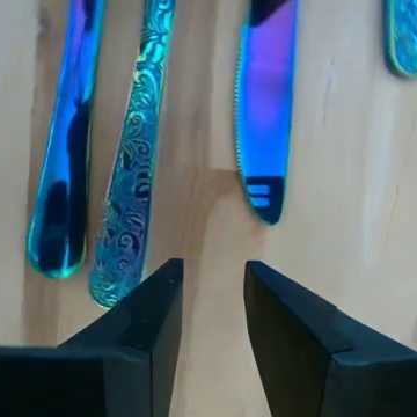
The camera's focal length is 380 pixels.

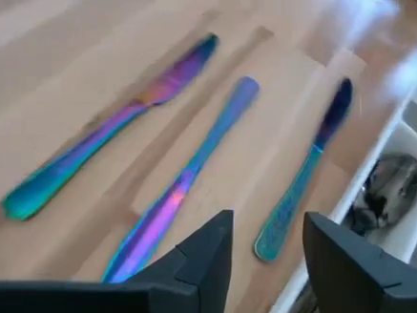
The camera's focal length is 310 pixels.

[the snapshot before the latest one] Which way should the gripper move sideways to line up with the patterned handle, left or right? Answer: left
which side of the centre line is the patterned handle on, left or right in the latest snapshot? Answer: right
